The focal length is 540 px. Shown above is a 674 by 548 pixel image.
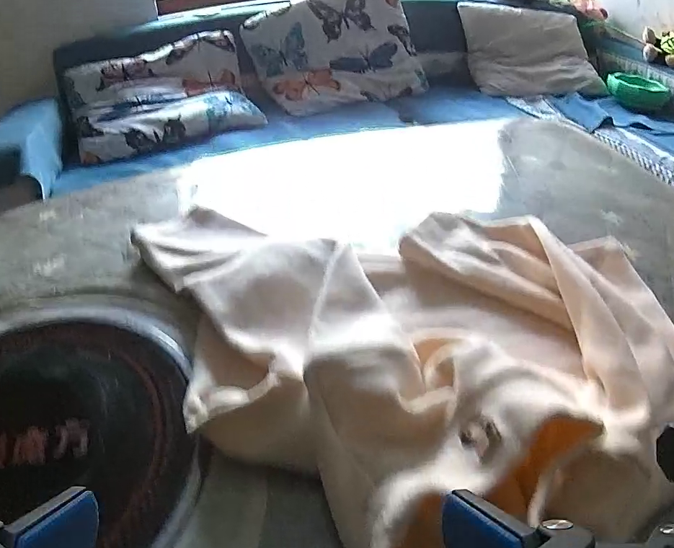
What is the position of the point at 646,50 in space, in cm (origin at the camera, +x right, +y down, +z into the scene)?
(129.7, -97.3, 183.5)

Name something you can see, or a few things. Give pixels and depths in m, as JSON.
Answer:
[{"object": "black round cooktop", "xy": [8, 440], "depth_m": 0.241}]

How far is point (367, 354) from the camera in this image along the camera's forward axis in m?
0.219

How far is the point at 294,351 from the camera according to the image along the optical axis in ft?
0.875

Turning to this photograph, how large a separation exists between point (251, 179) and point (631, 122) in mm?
1645

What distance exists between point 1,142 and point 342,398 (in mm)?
1357

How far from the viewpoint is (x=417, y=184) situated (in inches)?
18.05

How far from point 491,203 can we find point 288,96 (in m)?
1.467

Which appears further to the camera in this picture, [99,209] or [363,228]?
[99,209]

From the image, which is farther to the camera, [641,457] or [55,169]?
[55,169]

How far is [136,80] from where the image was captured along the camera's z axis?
1.612m

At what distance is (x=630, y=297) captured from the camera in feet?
1.055

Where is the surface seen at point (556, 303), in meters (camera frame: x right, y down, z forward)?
(0.128, 0.013, 0.296)

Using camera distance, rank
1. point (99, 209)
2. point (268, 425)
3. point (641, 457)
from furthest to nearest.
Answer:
point (99, 209) > point (268, 425) > point (641, 457)

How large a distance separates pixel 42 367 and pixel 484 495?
0.261 meters

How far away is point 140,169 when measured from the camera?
1385 mm

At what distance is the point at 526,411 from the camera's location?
0.591ft

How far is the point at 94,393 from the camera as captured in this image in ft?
0.884
